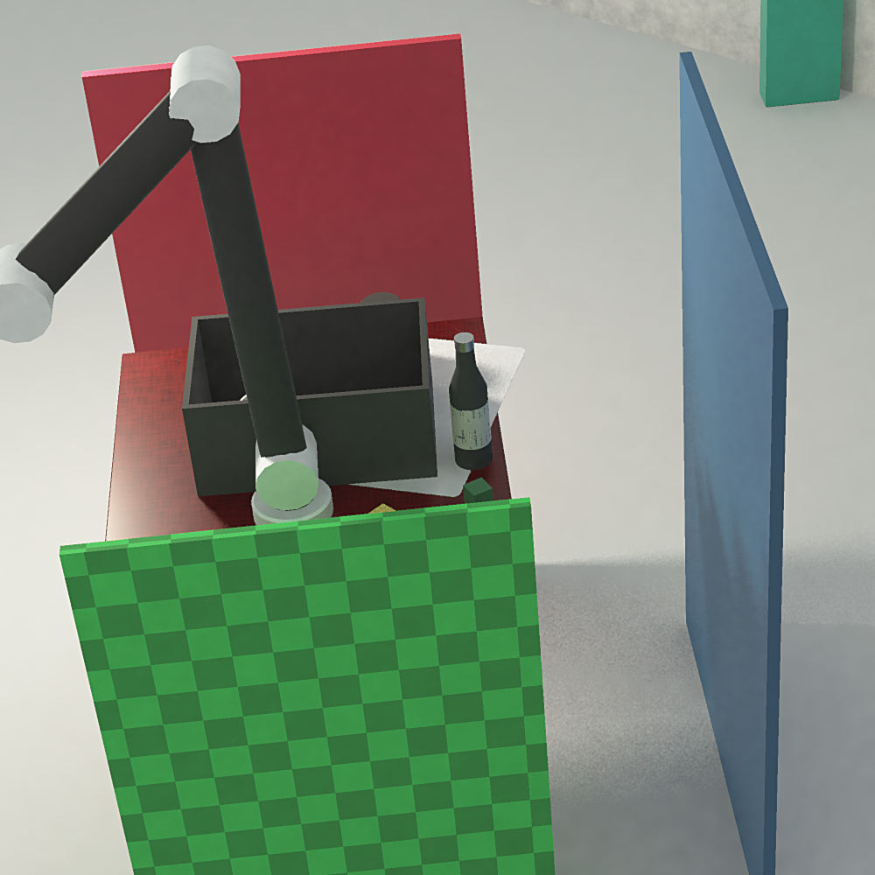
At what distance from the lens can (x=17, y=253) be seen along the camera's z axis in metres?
2.869

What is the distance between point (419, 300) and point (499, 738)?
2.414 ft

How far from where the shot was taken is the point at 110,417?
491.6 centimetres

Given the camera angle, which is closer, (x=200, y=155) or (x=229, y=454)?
(x=200, y=155)

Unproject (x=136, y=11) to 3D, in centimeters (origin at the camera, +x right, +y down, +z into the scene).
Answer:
(-94.5, -133.5, 670.8)

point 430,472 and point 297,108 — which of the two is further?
point 297,108

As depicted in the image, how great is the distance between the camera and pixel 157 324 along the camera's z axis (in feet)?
12.982

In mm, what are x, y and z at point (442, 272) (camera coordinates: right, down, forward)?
(9, -303, 3934)

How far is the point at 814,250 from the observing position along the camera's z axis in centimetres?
526.4

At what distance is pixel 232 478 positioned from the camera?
3357 mm

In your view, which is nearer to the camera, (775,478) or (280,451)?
(775,478)

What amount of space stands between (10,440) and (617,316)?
1.448m

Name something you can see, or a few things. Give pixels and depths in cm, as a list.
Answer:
- block (477, 492): 327.6 cm

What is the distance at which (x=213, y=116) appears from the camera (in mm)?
2857

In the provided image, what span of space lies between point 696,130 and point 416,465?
687 mm

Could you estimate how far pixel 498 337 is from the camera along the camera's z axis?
5061 millimetres

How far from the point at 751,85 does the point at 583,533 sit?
203.4 centimetres

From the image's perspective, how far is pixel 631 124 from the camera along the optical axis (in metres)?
5.860
